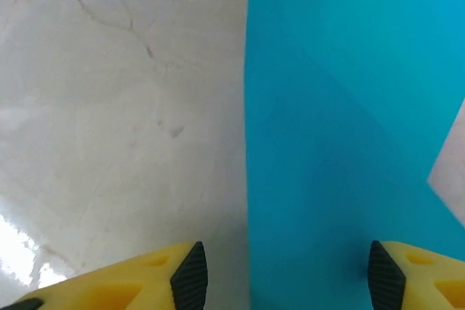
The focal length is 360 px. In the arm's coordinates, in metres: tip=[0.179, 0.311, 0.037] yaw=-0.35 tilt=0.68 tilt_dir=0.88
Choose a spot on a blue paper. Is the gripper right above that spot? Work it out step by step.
Blue paper: pixel (364, 56)
Going straight down, the gripper lands at: (268, 246)
Error right in the picture ≈ 0.034 m
Error up in the picture ≈ 0.065 m
Picture right, in the arm's axes = (cos(yaw), sin(yaw)) = (cos(-0.35), sin(-0.35)) = (0.939, -0.343)
Picture up, in the arm's axes = (-sin(yaw), cos(yaw)) = (0.343, 0.939)
Move = error right × picture right + error up × picture up = 0.034 × (0.939, -0.343) + 0.065 × (0.343, 0.939) = (0.054, 0.049) m
Target = tip + move = (0.179, 0.311) + (0.054, 0.049) = (0.233, 0.360) m
Distance to move = √(0.054² + 0.049²) = 0.073 m
Lined up (within 0.02 m)? 0.073 ≥ 0.02, so no
